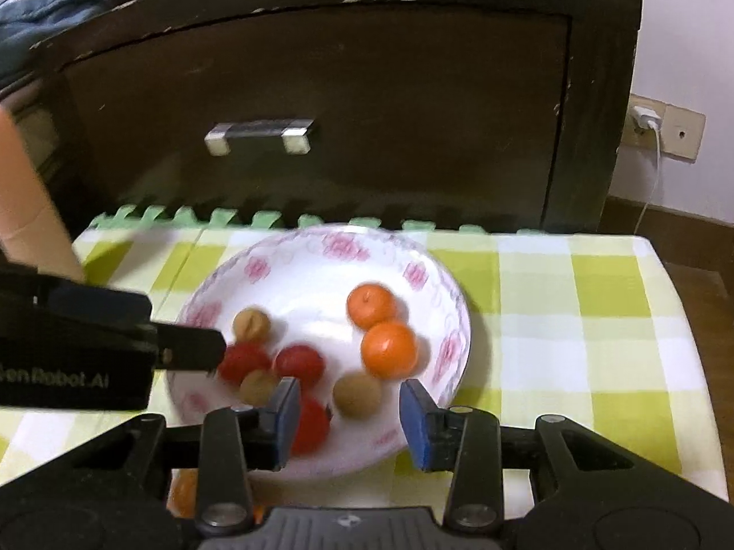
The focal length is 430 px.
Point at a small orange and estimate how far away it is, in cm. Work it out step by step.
Location: (387, 346)
Opposite edges: (387, 321), (391, 379)
Apparent size = sqrt((391 - 387)^2 + (379 - 321)^2) = 58 px
True size: about 3.3 cm
Distance from the camera = focal length * true size / apparent size = 430 * 3.3 / 58 = 24.5 cm
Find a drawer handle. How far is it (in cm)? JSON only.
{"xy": [292, 132], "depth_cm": 30.4}
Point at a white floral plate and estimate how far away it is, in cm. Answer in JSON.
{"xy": [298, 276], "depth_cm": 30.8}
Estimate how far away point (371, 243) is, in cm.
29.8
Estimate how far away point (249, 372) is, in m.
0.242
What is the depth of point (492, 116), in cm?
26.8
